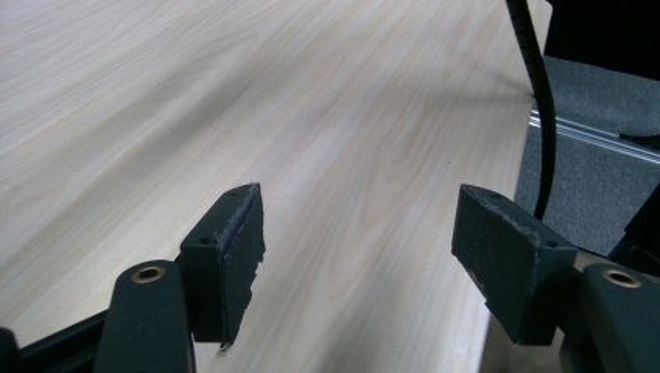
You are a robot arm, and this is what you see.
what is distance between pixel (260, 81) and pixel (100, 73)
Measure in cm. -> 12.8
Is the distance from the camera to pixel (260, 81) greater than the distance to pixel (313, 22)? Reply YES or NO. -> NO
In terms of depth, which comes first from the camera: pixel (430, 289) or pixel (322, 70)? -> pixel (430, 289)
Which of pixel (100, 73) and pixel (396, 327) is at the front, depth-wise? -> pixel (396, 327)
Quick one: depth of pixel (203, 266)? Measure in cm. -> 7.0
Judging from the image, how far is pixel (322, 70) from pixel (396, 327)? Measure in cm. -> 20.0
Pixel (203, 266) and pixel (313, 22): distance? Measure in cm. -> 30.2
